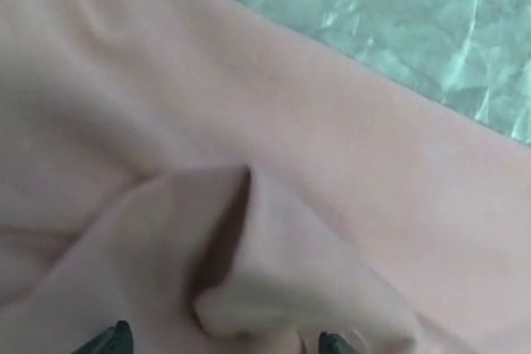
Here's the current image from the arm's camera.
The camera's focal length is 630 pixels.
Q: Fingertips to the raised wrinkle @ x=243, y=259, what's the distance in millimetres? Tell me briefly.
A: Around 22 mm to the raised wrinkle @ x=243, y=259.
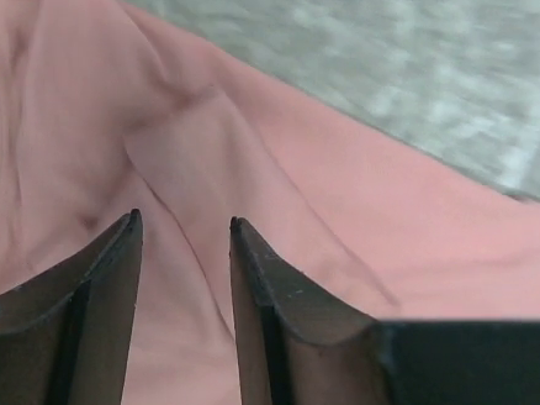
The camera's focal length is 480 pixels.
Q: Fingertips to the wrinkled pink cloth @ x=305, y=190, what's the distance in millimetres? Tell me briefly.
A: Around 133 mm to the wrinkled pink cloth @ x=305, y=190.
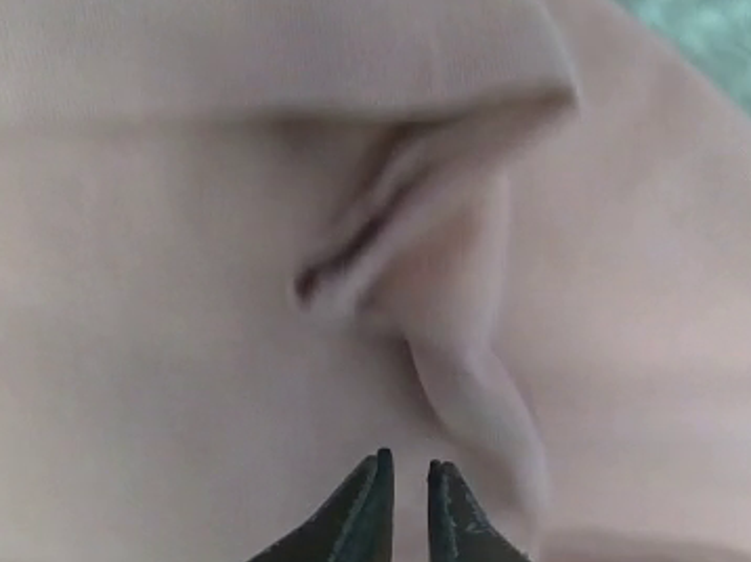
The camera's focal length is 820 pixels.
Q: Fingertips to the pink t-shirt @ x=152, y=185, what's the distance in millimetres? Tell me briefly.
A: Around 68 mm to the pink t-shirt @ x=152, y=185.
